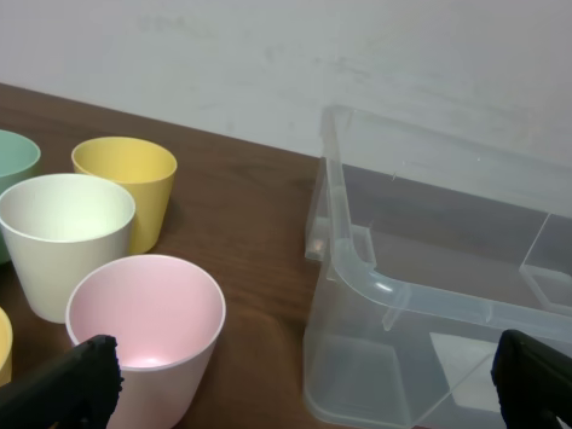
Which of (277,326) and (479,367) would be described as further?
(277,326)

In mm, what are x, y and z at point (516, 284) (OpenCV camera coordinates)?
(269, 82, 446)

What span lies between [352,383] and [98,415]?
0.182 meters

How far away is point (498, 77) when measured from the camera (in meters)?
0.540

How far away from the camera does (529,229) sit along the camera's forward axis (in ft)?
1.495

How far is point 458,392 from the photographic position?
233mm

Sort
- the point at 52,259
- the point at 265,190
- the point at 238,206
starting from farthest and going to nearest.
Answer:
the point at 265,190 → the point at 238,206 → the point at 52,259

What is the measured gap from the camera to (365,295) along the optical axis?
0.589 feet

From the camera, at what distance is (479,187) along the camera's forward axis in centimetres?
43.1

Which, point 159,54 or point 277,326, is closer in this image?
point 277,326

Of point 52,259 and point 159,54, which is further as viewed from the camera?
point 159,54

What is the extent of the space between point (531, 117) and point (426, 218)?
0.905ft

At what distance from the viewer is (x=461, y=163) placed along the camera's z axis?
0.418m

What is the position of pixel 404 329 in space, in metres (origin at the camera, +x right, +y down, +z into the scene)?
(0.059, 0.057, 0.193)

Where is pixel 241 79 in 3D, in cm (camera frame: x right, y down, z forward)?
(-6.3, -19.2, 55.7)

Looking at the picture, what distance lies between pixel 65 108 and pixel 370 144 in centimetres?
42.7

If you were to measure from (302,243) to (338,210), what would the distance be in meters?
0.201

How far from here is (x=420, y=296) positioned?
0.180 metres

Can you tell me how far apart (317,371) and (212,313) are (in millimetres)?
85

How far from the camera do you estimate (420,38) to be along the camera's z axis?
1.697 ft

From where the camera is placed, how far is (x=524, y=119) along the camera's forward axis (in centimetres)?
56.9

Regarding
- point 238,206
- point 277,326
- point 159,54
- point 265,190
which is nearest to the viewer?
point 277,326

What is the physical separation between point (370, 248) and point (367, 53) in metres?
0.276
